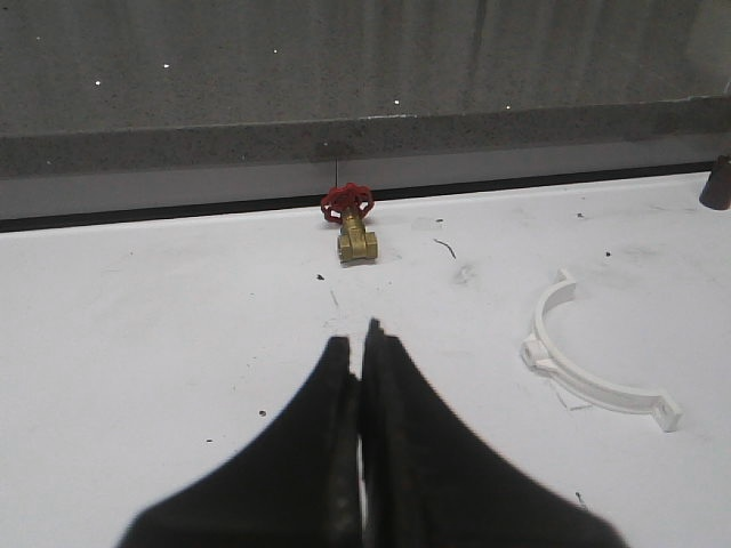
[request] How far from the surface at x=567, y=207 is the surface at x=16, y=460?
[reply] approximately 52 cm
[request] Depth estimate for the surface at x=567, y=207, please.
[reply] approximately 59 cm
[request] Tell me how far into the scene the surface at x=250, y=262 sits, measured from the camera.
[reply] approximately 51 cm
